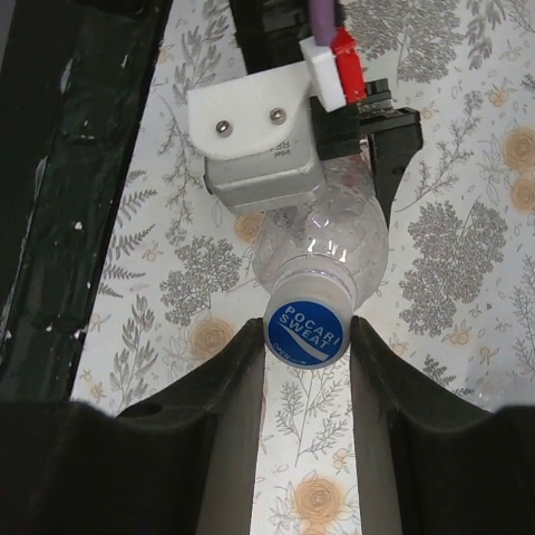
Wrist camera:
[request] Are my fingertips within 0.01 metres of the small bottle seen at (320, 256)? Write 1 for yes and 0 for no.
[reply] 0
